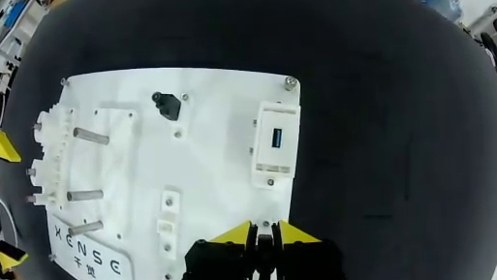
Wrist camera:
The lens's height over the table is 16.0 cm.
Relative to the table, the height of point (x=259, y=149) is 3.1 cm.
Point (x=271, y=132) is 3.1 cm above the table.
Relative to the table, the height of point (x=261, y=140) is 3.1 cm.
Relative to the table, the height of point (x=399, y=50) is 0.0 cm.
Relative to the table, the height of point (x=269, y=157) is 3.1 cm.
